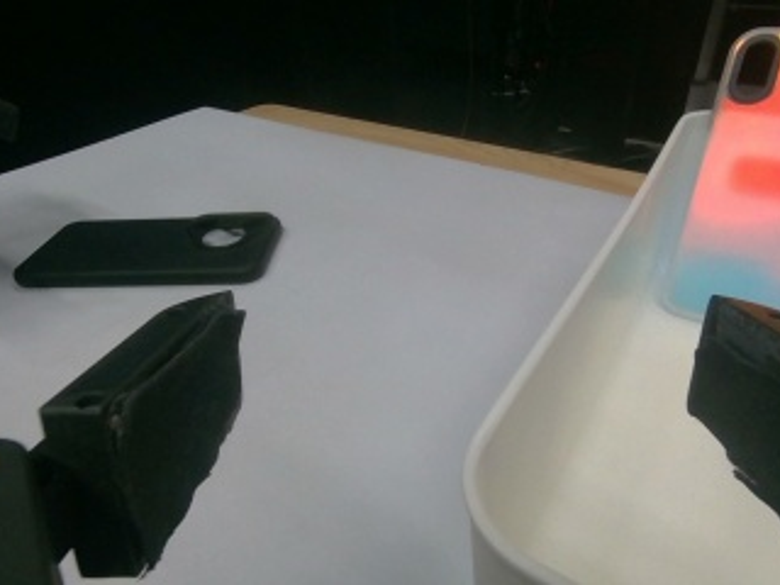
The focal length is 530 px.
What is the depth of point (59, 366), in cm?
27.8
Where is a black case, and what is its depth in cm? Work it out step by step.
Position in the image: (145, 252)
Edges: (34, 252), (273, 247)
Size in the image = √((273 − 34)² + (252 − 247)²) = 239 px
Physical size ≈ 16.6 cm
Distance = focal length × physical size ÷ size in the image = 530 × 16.6 ÷ 239 = 36.8 cm
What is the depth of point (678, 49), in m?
1.47
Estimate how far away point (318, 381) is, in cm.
26.2
